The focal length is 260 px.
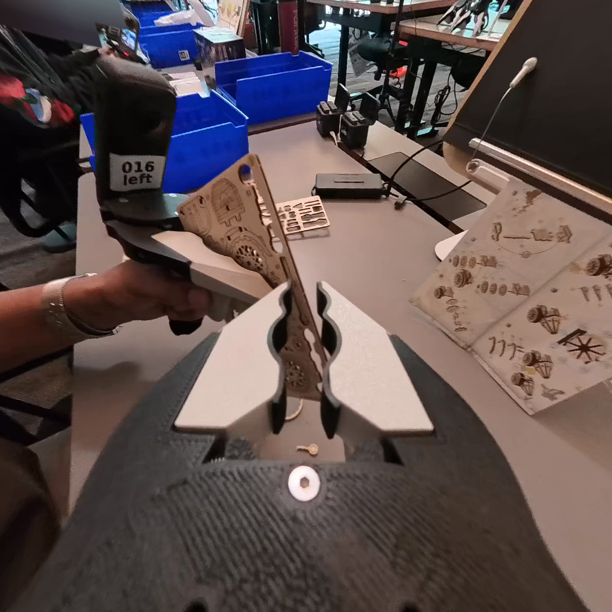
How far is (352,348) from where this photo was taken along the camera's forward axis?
0.088m

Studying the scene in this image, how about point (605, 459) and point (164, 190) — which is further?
point (164, 190)

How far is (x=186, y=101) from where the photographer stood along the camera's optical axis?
581 millimetres

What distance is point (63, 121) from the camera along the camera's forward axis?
0.738m

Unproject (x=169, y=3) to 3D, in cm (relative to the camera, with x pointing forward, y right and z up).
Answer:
(166.7, -88.7, 196.3)

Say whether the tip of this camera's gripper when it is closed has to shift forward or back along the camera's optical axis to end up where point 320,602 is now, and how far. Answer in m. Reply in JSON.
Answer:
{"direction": "back", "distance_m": 0.116}

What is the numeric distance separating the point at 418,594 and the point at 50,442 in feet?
1.735

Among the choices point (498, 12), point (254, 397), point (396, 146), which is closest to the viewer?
point (254, 397)

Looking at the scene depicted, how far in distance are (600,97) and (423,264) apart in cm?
22.2

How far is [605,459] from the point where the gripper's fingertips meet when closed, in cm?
33.4

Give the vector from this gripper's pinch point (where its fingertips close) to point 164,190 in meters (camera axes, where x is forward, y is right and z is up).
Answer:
(0.356, -0.279, 0.215)

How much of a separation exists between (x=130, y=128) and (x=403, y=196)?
43.9cm

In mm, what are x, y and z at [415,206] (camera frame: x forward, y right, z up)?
(484, 206, 188)

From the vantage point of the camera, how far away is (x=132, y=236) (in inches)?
6.65

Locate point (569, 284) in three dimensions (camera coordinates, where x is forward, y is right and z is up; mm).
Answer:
(231, 237, 20)

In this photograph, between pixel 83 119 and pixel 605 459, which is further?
pixel 83 119

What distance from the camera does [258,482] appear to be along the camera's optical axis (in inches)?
1.96

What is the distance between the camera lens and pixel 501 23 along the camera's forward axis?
141.6cm

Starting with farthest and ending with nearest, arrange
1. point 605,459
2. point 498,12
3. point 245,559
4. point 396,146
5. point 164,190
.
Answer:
point 498,12, point 396,146, point 164,190, point 605,459, point 245,559

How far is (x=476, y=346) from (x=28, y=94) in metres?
1.176

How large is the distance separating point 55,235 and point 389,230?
203.8cm

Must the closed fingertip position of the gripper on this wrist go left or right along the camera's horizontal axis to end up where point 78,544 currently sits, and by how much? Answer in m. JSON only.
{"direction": "left", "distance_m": 0.040}

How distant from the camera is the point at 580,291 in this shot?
0.742ft

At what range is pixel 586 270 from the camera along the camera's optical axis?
0.726 ft

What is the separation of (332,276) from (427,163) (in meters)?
0.408

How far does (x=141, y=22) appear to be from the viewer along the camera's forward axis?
53.04 inches
